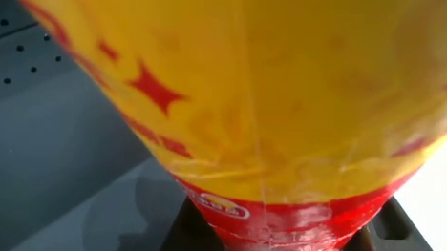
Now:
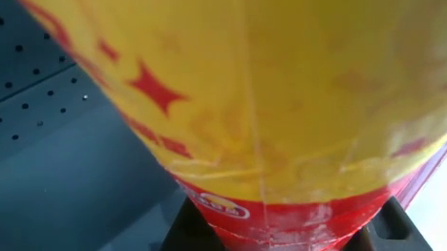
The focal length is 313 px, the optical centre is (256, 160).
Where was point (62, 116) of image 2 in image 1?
[32, 76]
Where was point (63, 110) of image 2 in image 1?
[34, 69]
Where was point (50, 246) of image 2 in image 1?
[11, 206]
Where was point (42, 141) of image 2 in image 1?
[9, 100]
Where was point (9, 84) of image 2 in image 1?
out of view
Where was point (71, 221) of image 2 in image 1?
[36, 182]
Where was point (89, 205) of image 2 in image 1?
[57, 167]
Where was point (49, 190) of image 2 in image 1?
[14, 149]
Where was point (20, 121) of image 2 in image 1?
out of view
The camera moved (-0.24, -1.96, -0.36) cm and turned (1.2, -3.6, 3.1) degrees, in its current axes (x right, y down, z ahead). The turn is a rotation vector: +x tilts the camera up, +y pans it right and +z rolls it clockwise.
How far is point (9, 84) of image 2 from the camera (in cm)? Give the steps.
Same point in image 1: out of view, so can't triangulate
Depth ~ 27.7 cm
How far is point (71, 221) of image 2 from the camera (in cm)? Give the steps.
Same point in image 1: (36, 182)
Lens distortion: small
Corrected for the turn = (36, 182) rotated by (-1.2, 3.6, -3.1) degrees = (65, 198)
Disparity in y = 198 - 221 = -23 px
Pixels from centre = 198 - 160 = 38 px
Depth = (focal length * move down - pixels from centre * move ahead) / disparity = (313 * (-1.96) - 38 * (-0.36)) / (-23) = (-613.48 - (-13.68)) / (-23) = -599.8 / (-23) = 26.1 cm
